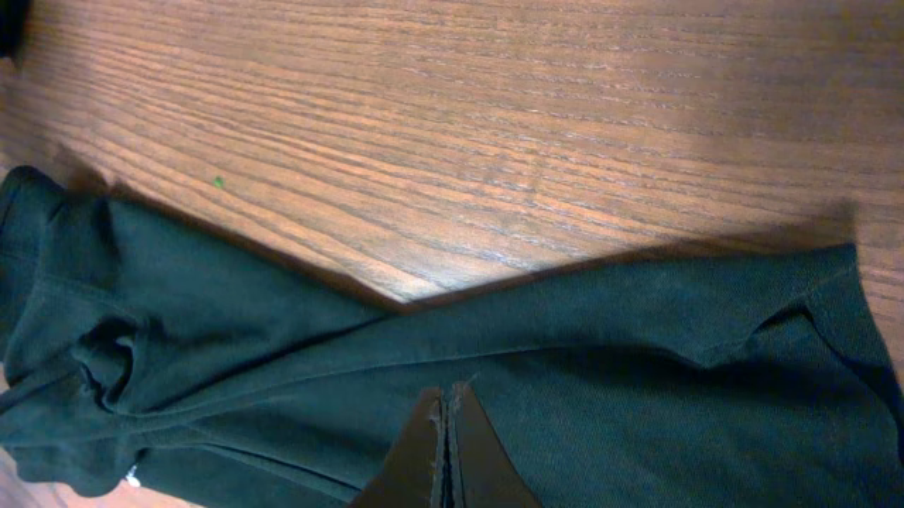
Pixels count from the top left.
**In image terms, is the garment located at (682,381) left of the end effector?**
nope

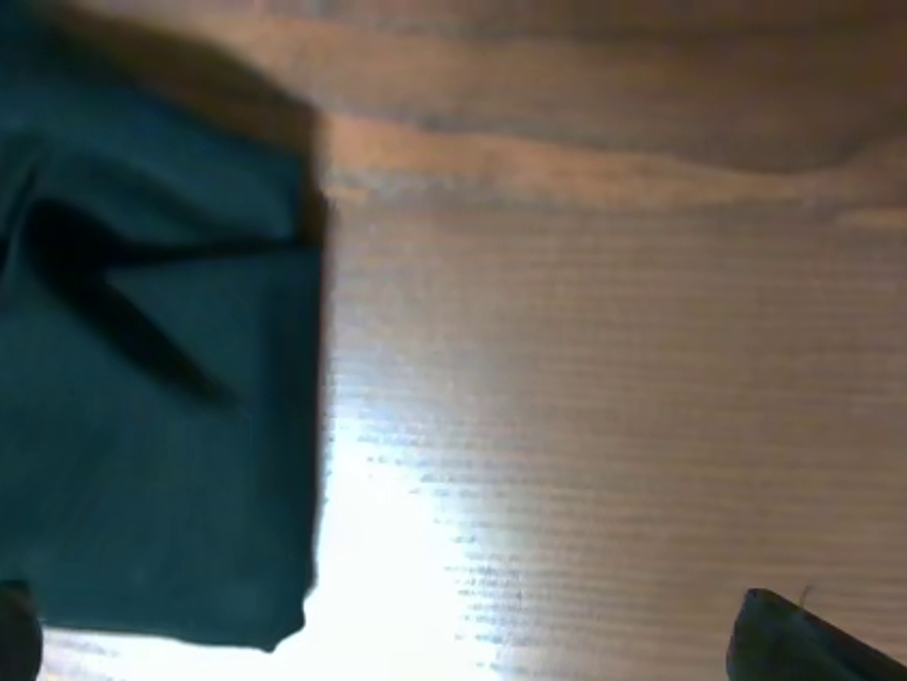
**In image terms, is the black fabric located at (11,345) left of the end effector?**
yep

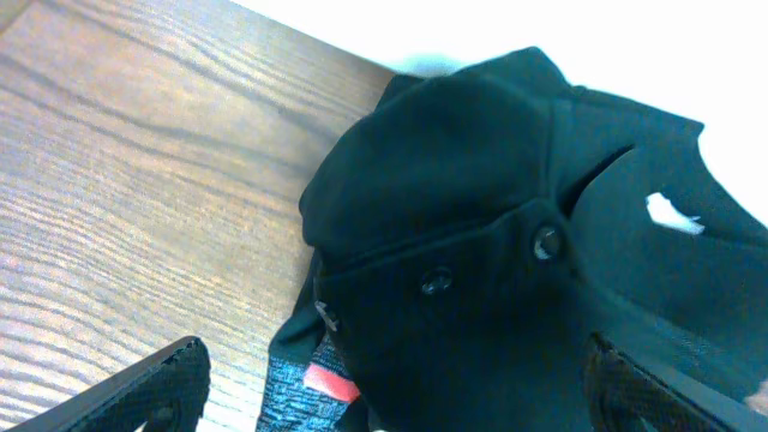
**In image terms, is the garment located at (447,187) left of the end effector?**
nope

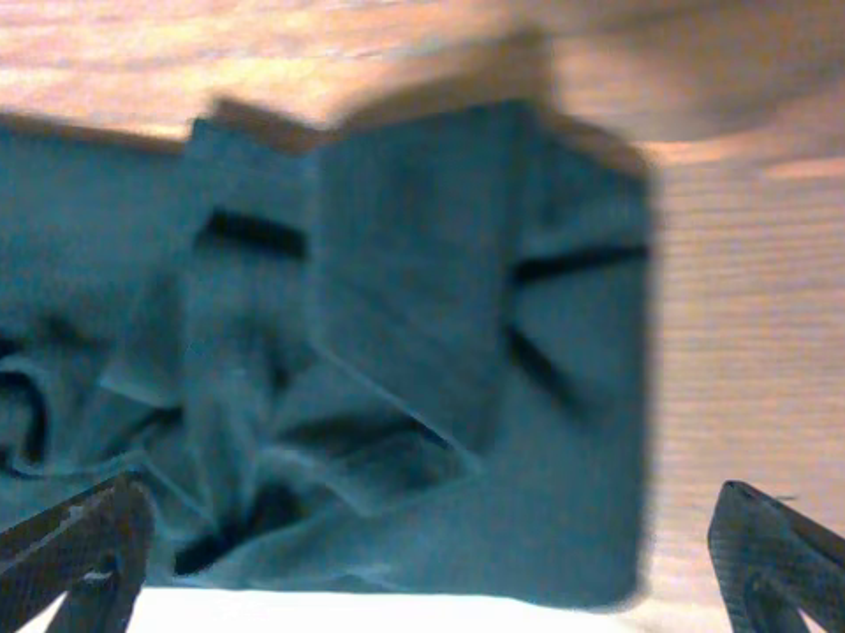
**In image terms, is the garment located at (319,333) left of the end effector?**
yep

